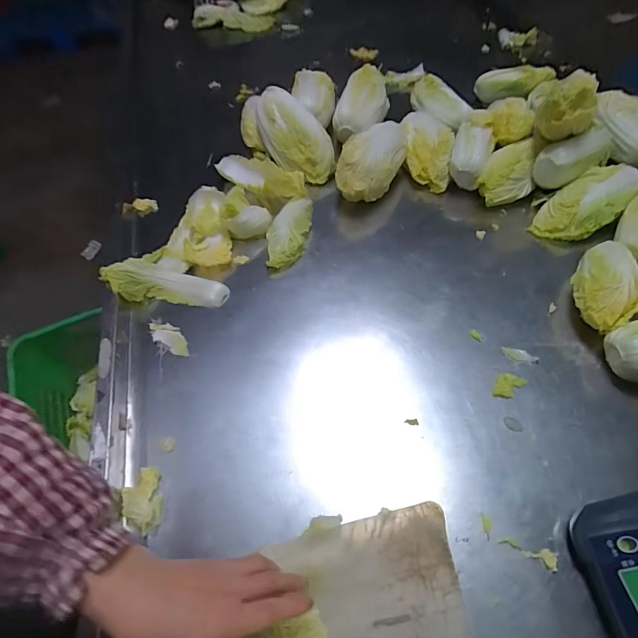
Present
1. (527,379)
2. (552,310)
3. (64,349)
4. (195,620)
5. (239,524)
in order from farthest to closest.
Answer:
1. (64,349)
2. (552,310)
3. (527,379)
4. (239,524)
5. (195,620)

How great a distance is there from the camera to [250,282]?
63.9 centimetres

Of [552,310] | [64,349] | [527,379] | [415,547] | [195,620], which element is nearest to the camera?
[195,620]

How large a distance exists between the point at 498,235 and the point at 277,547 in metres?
0.592

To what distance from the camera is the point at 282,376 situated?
52.1 cm

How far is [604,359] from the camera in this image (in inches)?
19.68

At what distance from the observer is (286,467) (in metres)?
0.452

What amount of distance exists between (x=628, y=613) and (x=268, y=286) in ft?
1.873

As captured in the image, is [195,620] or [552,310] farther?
[552,310]

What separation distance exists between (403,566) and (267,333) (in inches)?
13.31

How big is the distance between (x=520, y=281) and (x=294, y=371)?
1.264 ft

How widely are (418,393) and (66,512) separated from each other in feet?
1.231

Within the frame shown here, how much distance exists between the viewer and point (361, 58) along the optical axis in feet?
3.708

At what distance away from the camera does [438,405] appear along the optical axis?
18.73 inches

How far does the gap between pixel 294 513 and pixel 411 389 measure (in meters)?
0.206

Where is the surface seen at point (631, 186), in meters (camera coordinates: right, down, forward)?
(0.519, -0.218, 0.620)

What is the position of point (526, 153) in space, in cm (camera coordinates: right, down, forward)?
(37.3, -29.3, 68.4)

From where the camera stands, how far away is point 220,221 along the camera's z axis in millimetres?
664

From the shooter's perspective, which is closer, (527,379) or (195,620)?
(195,620)

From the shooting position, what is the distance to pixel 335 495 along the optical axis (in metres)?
0.427

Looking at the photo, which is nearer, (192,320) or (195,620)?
(195,620)

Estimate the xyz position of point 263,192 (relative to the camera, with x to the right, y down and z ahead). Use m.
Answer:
(-0.098, -0.228, 0.724)

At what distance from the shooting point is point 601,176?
24.91 inches
